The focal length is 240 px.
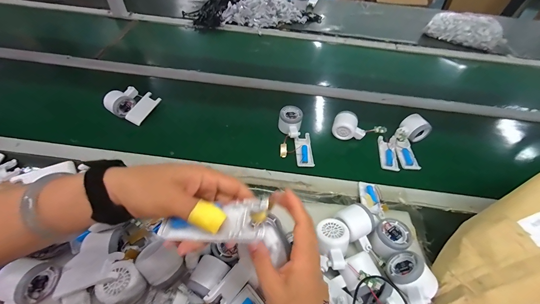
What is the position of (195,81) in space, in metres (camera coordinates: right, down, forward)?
(-0.229, -0.216, 0.749)

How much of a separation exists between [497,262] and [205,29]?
42.54 inches

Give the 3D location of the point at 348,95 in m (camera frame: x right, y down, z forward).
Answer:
(0.246, -0.176, 0.766)

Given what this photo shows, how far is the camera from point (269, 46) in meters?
0.888

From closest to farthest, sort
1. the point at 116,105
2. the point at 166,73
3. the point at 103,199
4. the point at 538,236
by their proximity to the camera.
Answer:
the point at 103,199 < the point at 538,236 < the point at 116,105 < the point at 166,73

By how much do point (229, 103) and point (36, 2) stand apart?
3.243ft

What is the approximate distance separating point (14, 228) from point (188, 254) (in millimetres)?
214

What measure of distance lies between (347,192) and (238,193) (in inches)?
14.04

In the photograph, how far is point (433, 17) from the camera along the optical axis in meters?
1.052

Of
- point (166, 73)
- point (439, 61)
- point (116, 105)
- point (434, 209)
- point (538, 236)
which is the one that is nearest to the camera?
point (538, 236)

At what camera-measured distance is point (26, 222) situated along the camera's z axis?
23.9 centimetres

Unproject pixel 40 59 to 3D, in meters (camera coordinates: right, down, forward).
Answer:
(-0.736, -0.298, 0.785)

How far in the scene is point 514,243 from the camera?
0.367 m

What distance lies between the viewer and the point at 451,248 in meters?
0.416

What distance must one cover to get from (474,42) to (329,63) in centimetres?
64.5

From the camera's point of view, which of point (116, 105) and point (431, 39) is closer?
point (116, 105)

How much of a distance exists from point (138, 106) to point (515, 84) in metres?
1.462

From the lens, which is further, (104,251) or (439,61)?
(439,61)

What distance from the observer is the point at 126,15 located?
3.262 ft

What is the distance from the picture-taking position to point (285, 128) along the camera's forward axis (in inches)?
24.46

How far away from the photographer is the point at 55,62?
0.777m

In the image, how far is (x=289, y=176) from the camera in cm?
55.6

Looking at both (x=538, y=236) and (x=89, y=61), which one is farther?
(x=89, y=61)
